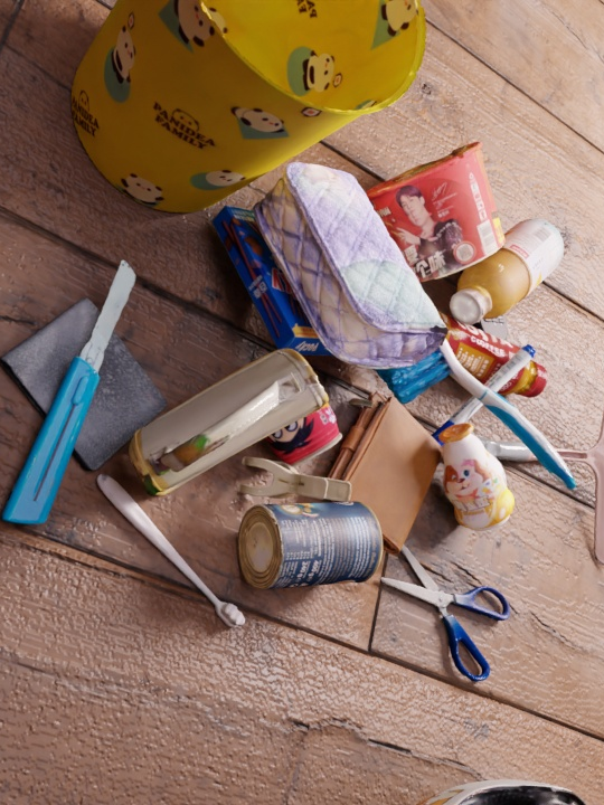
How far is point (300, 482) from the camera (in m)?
0.887
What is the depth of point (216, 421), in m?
0.784
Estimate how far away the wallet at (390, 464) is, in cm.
101.1
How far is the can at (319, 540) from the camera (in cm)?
91.5
